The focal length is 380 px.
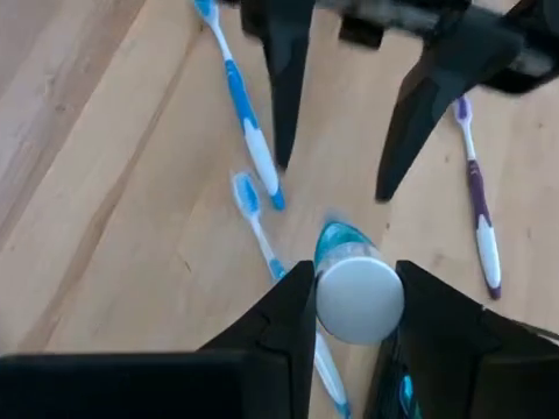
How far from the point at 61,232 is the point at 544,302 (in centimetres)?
37.6

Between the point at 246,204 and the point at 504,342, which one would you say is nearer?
the point at 504,342

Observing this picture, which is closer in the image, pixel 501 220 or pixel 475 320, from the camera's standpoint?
pixel 475 320

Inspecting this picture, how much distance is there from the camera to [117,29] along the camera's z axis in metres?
0.287

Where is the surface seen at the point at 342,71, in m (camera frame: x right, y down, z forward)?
(0.054, -0.116, 0.314)

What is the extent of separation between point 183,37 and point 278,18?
18.1 cm

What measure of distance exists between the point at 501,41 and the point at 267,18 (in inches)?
3.49

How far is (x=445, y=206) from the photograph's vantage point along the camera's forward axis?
0.998ft

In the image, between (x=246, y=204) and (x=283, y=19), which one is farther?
(x=246, y=204)

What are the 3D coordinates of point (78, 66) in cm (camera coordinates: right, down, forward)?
(-13.9, -10.0, 27.7)

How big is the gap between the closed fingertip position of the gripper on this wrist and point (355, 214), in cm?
18.6

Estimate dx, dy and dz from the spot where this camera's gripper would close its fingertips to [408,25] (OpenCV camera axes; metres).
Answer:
(0.034, -0.099, 0.051)

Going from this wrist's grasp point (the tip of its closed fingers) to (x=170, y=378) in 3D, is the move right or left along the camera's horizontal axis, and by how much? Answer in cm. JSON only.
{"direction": "left", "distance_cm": 3.2}

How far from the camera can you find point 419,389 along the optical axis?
79mm

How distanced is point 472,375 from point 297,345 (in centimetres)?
2.9

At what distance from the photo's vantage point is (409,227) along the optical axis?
295mm

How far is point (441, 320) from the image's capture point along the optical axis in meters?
0.067

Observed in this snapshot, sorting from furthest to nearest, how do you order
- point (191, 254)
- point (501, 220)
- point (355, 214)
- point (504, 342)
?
point (501, 220)
point (355, 214)
point (191, 254)
point (504, 342)

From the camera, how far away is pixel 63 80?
273 millimetres

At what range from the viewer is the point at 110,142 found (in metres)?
0.270

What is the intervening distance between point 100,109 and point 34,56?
0.056 m

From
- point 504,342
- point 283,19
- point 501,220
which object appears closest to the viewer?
point 504,342

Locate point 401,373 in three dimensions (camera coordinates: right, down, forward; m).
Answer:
(0.085, 0.114, 0.254)

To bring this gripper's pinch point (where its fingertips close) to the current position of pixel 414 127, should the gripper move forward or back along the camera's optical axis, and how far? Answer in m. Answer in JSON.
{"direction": "forward", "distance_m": 0.039}

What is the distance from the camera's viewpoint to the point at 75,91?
0.895 feet

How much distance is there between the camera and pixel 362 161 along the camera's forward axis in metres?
0.300

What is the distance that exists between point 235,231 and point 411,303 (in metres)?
0.198
